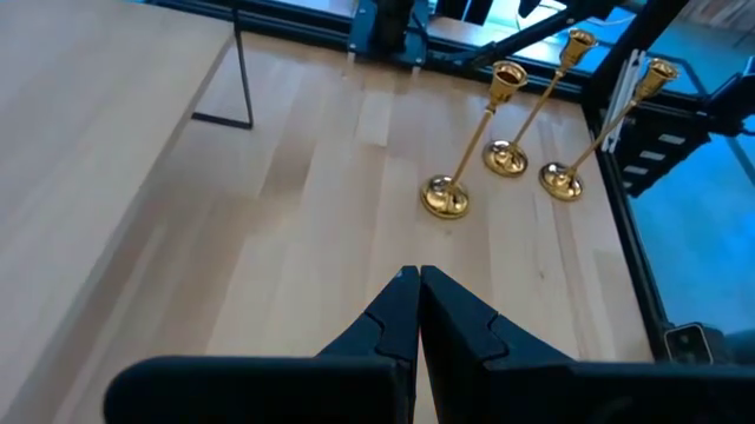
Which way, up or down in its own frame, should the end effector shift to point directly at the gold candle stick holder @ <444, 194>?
You'd move down.

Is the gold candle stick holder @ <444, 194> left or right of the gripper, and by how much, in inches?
That's 3 in right.

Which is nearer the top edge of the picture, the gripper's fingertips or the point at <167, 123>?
The point at <167, 123> is nearer the top of the picture than the gripper's fingertips.

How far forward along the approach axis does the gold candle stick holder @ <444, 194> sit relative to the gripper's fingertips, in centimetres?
36 cm along the approach axis.

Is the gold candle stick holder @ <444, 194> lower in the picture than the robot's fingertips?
No.

